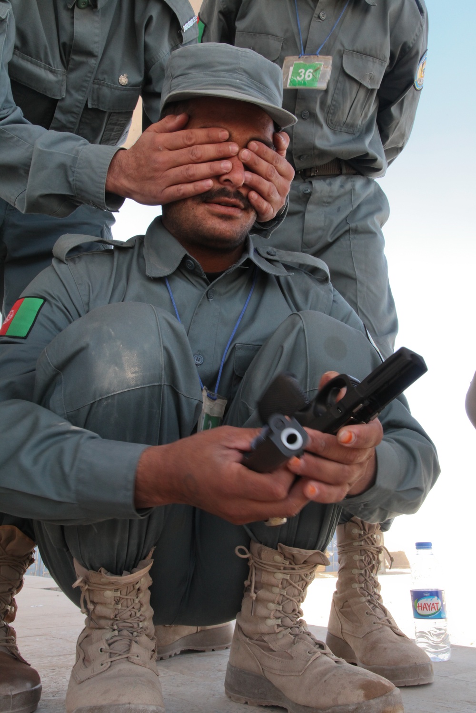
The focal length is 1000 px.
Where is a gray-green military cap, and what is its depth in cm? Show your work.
Pixel: (226, 78)
Opposite edges: (168, 65), (282, 91)
Apparent span = √((282 - 168)² + (91 - 65)²) = 117 px
Physical span ≈ 19.4 cm
Distance from the camera = focal length · physical span / apparent span = 1000 · 19.4 / 117 = 165.8 cm
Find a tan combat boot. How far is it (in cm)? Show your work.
Pixel: (370, 613)
Opposite edges: (340, 525), (395, 684)
Apparent span = √((395 - 340)² + (684 - 525)²) = 168 px
Physical span ≈ 27.5 cm
Distance from the camera = focal length · physical span / apparent span = 1000 · 27.5 / 168 = 163.7 cm
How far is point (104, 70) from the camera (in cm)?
199.4
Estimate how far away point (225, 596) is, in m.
1.45
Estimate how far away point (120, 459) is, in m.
1.22
